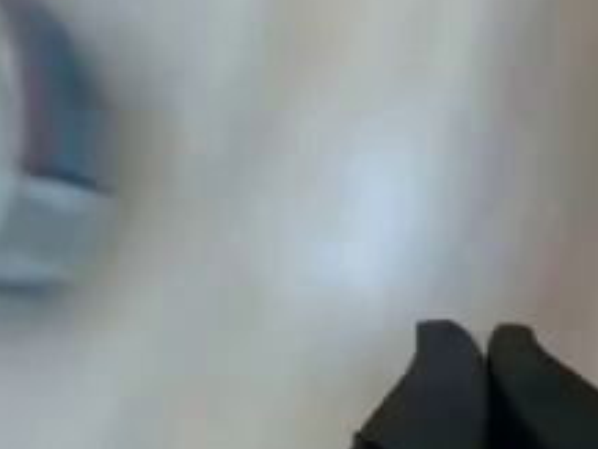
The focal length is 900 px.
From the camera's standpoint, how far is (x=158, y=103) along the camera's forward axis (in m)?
0.187

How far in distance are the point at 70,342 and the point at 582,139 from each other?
111 mm

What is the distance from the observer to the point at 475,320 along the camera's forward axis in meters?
0.169

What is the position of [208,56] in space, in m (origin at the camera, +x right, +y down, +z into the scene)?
(-0.018, -0.034, 0.185)

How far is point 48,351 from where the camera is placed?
191 mm

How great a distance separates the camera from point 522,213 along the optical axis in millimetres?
168

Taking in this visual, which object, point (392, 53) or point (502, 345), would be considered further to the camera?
point (392, 53)

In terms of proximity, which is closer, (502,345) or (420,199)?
(502,345)

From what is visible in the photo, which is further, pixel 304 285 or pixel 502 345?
pixel 304 285

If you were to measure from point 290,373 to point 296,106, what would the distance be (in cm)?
5.3

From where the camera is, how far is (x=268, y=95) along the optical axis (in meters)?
0.182

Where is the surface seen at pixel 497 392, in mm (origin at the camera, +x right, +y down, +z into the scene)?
(19, 16, 84)

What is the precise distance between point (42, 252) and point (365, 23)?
76 millimetres

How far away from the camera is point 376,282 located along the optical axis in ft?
0.573

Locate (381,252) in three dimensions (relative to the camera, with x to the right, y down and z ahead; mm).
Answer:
(17, 5, 175)

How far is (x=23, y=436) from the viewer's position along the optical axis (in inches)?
7.52

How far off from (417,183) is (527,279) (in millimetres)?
28

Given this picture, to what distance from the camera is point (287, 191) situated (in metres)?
0.180

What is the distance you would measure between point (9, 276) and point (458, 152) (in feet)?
0.283

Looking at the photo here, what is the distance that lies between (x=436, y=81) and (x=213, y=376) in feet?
0.242

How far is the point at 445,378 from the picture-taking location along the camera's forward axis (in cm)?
8.7
